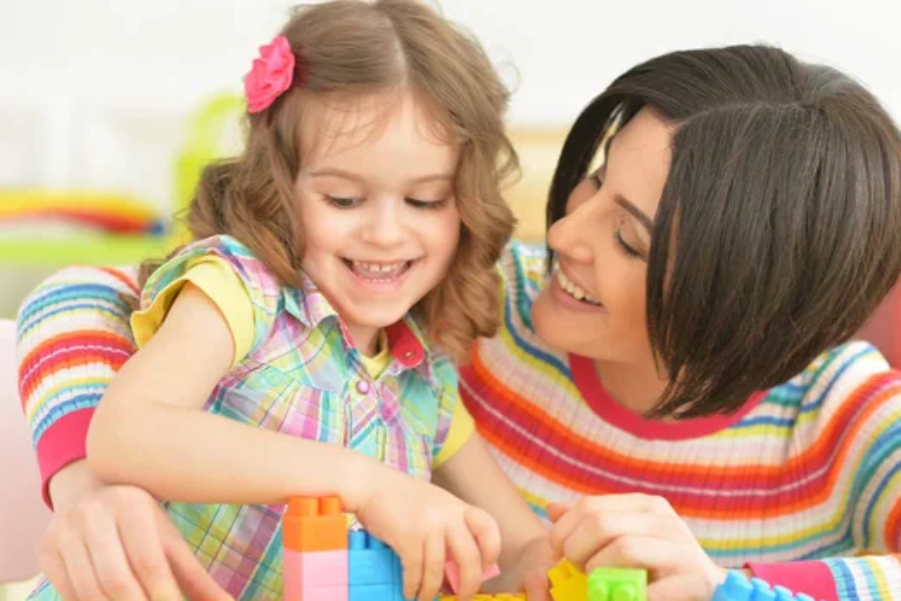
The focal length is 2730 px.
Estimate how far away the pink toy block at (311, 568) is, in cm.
118.5
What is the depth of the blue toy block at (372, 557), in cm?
121.2
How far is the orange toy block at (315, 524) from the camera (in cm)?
118.5
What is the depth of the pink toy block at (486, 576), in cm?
123.6
